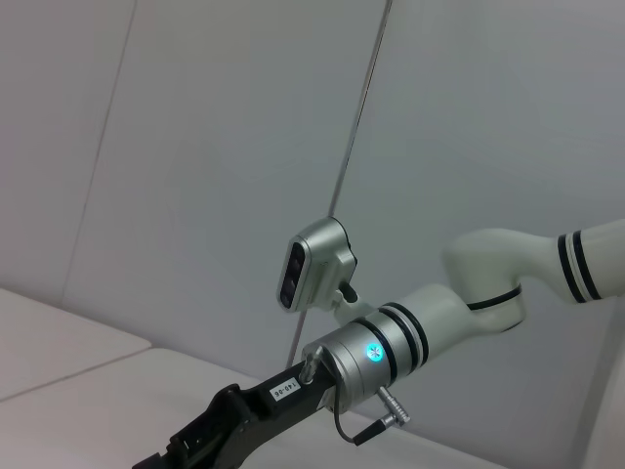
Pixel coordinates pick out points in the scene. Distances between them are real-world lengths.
The segment joining the point at (x=413, y=128) and the point at (x=606, y=80) has a length of 234 millimetres.
The segment joining the point at (x=592, y=251) and the point at (x=193, y=321) has a length of 548 millimetres.
Of the point at (x=36, y=183) and the point at (x=525, y=258), the lower depth value goes to the point at (x=525, y=258).
